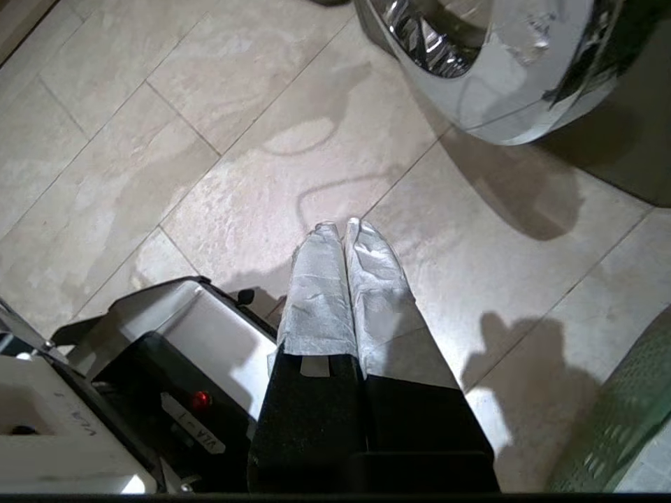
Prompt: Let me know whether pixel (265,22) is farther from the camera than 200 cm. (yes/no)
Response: no

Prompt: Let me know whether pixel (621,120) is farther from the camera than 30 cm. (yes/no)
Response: yes

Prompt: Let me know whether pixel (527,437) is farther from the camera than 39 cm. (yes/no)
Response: yes

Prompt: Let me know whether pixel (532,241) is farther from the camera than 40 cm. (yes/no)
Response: yes

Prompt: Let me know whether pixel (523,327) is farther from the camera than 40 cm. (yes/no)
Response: yes

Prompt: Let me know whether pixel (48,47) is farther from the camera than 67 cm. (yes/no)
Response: yes

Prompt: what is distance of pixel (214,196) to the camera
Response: Seen from the camera, pixel (214,196) lies at a depth of 97.1 cm.

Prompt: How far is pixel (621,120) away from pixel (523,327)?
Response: Measured in 3D, the distance from pixel (621,120) to pixel (523,327) is 33.5 cm.

